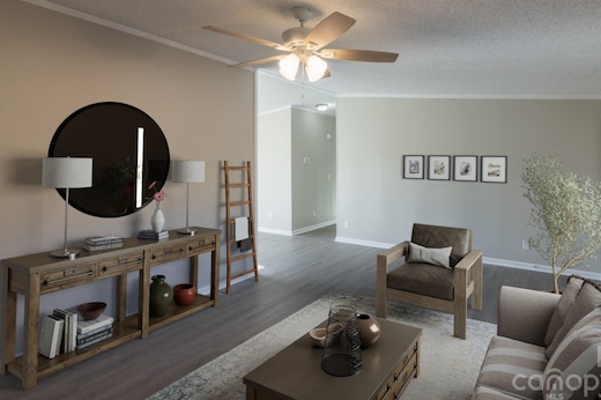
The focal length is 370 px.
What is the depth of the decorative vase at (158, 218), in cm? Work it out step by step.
Endpoints: (158, 207), (158, 233)
True size ≈ 23.4 cm
Size in the image = 233 − 207 = 26 px
Depth = focal length × true size / size in the image = 370 × 23.4 / 26 = 333.0 cm
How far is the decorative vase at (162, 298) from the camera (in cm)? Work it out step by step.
Endpoints: (161, 274), (161, 317)
True size ≈ 38.8 cm
Size in the image = 317 − 274 = 43 px
Depth = focal length × true size / size in the image = 370 × 38.8 / 43 = 333.9 cm
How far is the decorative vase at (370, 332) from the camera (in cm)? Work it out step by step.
Endpoints: (362, 313), (368, 347)
True size ≈ 21.1 cm
Size in the image = √((368 − 362)² + (347 − 313)²) = 35 px
Depth = focal length × true size / size in the image = 370 × 21.1 / 35 = 223.1 cm
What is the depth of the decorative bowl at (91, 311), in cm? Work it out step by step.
Endpoints: (77, 310), (107, 304)
True size ≈ 24.0 cm
Size in the image = √((107 − 77)² + (310 − 304)²) = 31 px
Depth = focal length × true size / size in the image = 370 × 24.0 / 31 = 286.5 cm
